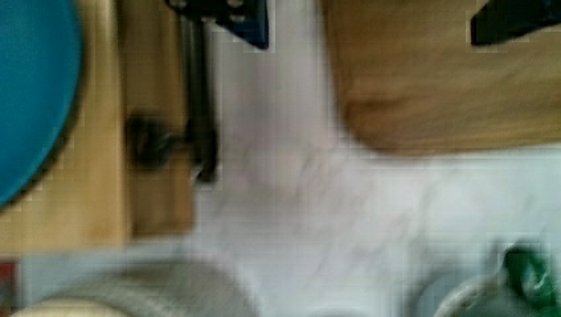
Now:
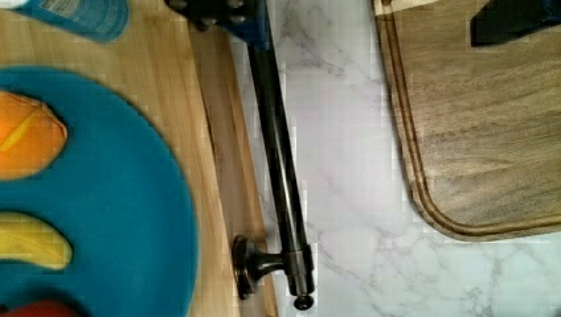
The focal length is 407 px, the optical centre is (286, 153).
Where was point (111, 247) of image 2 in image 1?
[0, 84]
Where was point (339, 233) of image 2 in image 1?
[265, 150]
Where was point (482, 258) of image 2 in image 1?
[411, 183]
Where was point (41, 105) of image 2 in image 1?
out of view
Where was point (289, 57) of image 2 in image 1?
out of view
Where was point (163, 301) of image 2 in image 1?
[40, 136]
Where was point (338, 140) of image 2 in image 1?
[272, 55]
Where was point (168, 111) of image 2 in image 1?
out of view
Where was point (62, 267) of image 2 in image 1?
out of view
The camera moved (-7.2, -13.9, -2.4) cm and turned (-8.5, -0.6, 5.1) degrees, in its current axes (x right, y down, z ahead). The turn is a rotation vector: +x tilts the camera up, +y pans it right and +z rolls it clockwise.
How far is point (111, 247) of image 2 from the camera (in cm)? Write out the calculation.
Match in image 1: (0, 84)
Lens distortion: small
Corrected for the turn = (0, 84) rotated by (8.5, 0.6, -5.1) degrees = (-11, 47)
Disparity in y = 47 - 247 = -200 px
Pixels from centre = 47 - 153 = -106 px
Depth = (focal length × move down - pixels from centre × move ahead) / disparity = (407 × (-13.9) - (-106) × (-2.4)) / (-200) = (-5657.3 - 254.4) / (-200) = -5911.7 / (-200) = 29.6 cm
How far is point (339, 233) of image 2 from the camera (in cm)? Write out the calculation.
Match in image 1: (265, 150)
Lens distortion: small
Corrected for the turn = (265, 150) rotated by (8.5, 0.6, -5.1) degrees = (266, 91)
Disparity in y = 91 - 233 = -142 px
Pixels from centre = 91 - 153 = -62 px
Depth = (focal length × move down - pixels from centre × move ahead) / disparity = (407 × (-13.9) - (-62) × (-2.4)) / (-142) = (-5657.3 - 148.8) / (-142) = -5806.1 / (-142) = 40.9 cm
